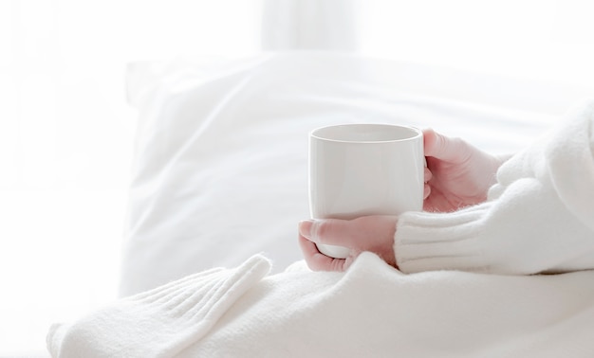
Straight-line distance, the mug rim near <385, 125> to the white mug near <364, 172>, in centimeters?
7.6
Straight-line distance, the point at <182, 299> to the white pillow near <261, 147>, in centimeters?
57.5
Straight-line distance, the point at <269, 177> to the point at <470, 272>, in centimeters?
53.1
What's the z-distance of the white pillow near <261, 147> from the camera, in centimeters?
156.0
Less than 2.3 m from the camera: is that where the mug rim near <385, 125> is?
yes
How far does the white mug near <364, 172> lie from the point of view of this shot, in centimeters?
98.7
